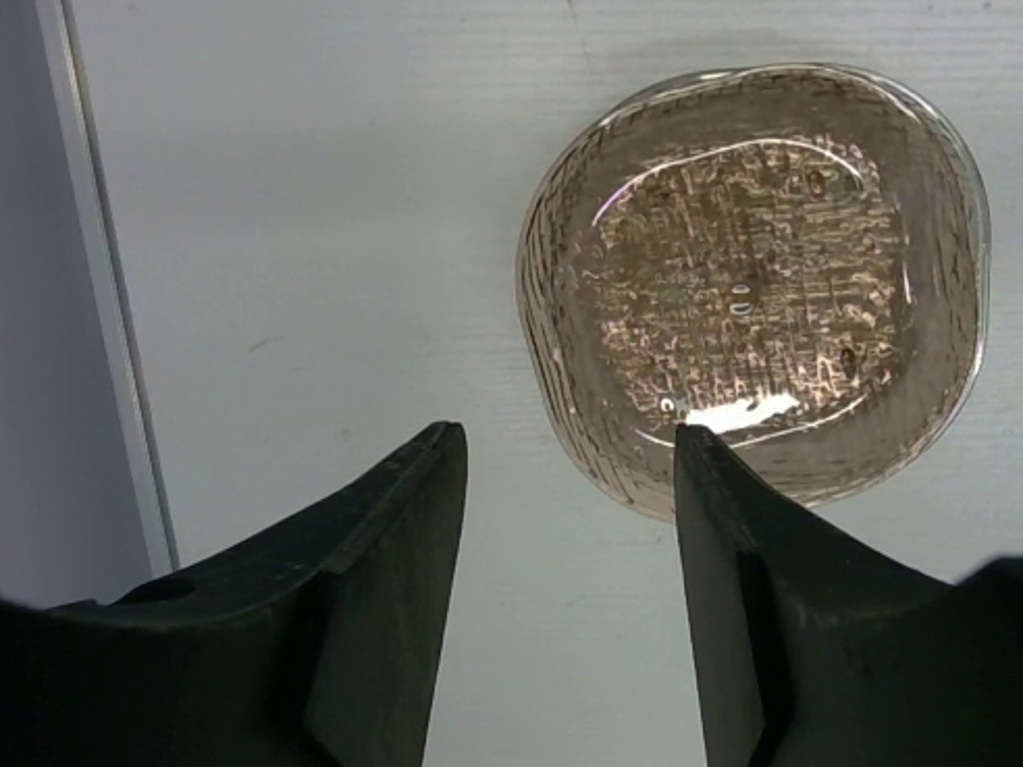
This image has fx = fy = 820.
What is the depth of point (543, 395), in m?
0.303
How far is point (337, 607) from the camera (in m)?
0.078
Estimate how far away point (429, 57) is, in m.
0.276
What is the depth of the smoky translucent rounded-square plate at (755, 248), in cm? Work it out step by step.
Actual size: about 15.9 cm
Edge pixels: (521, 309), (987, 268)
Size in the image = sqrt((987 - 521)^2 + (309 - 268)^2) = 468 px
Depth = focal length * actual size / size in the image = 820 * 15.9 / 468 = 27.9 cm
